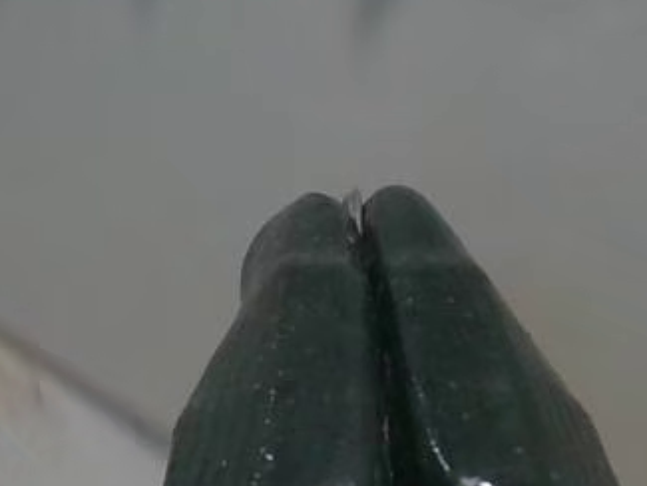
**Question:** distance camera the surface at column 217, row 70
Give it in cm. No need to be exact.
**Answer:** 16 cm

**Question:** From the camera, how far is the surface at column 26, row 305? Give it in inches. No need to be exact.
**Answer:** 10 in

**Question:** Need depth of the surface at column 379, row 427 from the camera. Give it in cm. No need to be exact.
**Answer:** 6 cm

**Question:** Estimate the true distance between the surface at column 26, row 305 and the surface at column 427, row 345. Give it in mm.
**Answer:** 200 mm

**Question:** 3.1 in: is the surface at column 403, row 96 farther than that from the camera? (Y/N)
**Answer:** Y

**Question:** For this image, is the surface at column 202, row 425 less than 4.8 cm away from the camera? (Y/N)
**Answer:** N

